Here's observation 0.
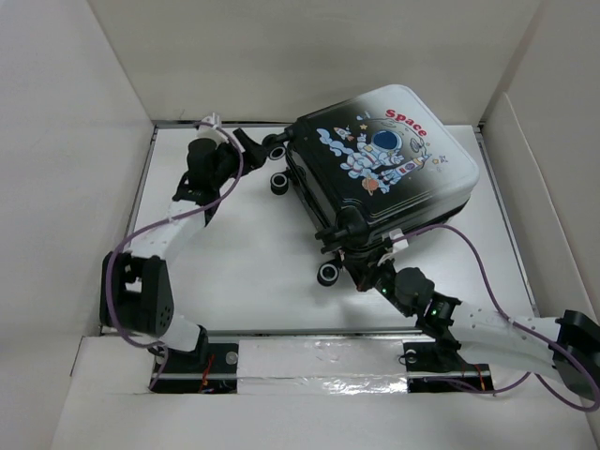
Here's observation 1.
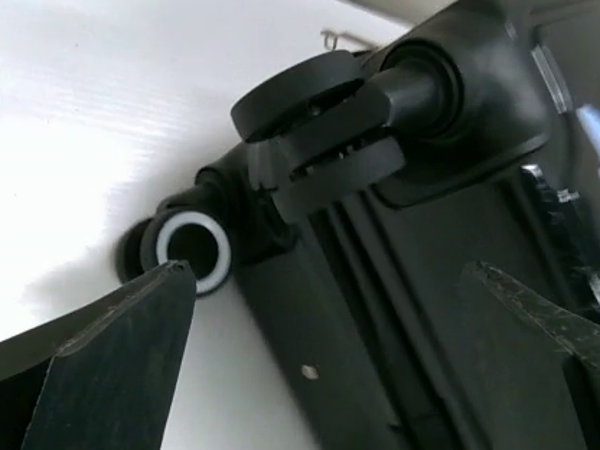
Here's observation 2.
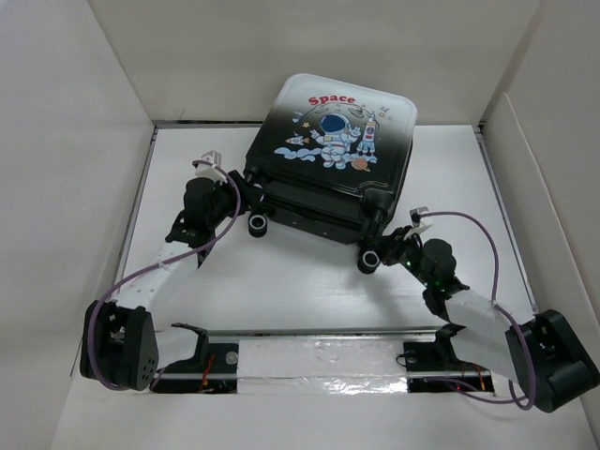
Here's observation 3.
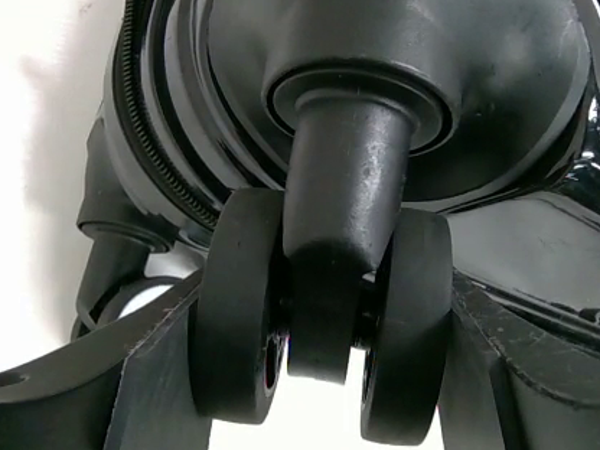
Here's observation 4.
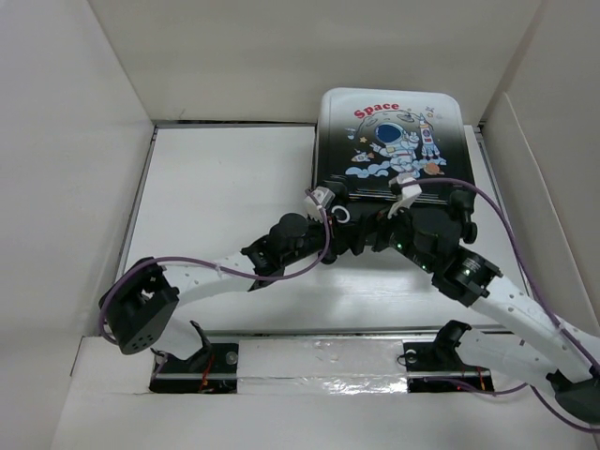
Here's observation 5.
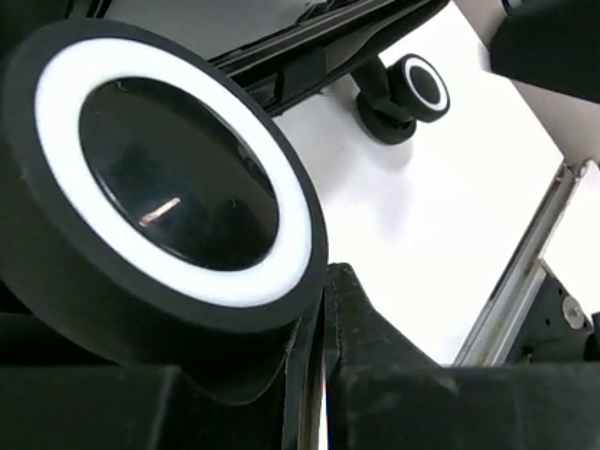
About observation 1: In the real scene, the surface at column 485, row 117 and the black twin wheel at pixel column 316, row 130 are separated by 72 mm, point to point.
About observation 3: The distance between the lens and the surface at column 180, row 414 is 109 mm.
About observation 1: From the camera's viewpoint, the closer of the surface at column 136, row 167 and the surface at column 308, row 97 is the surface at column 308, row 97.
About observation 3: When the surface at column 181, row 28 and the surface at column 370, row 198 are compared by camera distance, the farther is the surface at column 181, row 28.
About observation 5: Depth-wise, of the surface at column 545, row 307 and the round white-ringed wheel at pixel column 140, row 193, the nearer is the round white-ringed wheel at pixel column 140, row 193.
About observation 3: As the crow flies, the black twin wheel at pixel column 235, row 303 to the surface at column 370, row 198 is 33 mm.
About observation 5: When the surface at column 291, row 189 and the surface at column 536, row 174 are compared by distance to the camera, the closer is the surface at column 291, row 189.
